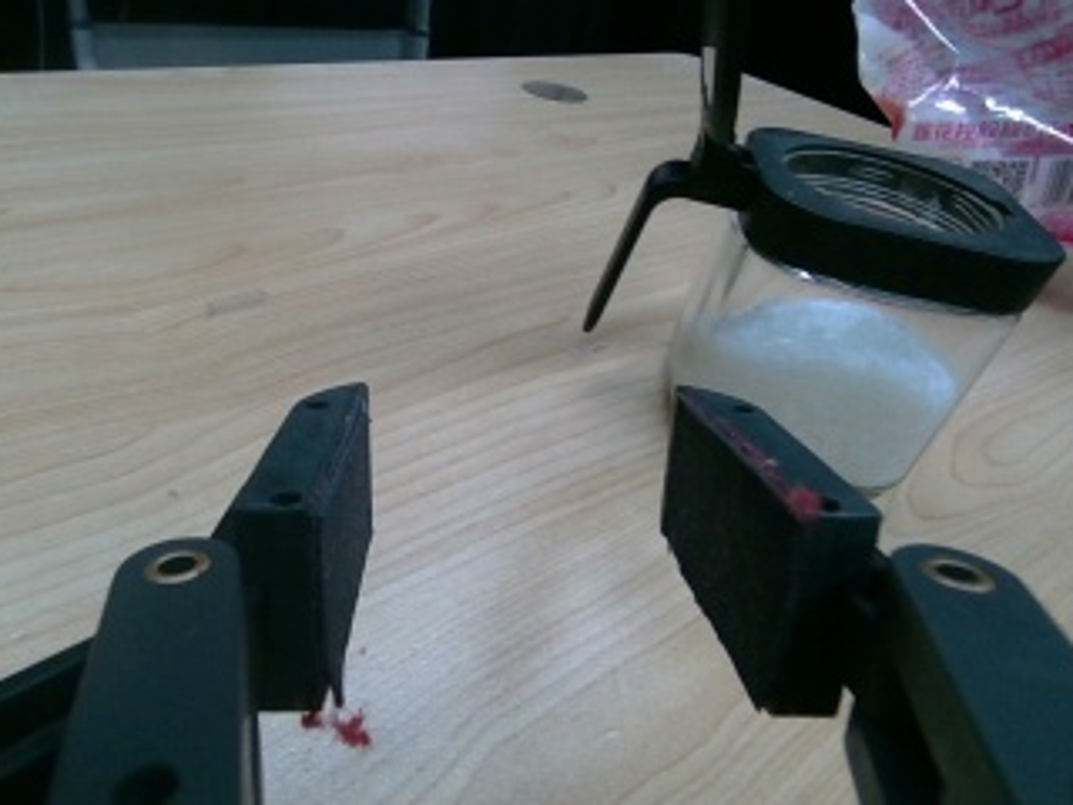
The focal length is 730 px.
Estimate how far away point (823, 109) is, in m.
0.61
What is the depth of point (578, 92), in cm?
53.9
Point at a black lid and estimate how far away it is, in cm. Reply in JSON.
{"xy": [880, 219], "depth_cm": 17.4}
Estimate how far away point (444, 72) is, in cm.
53.1
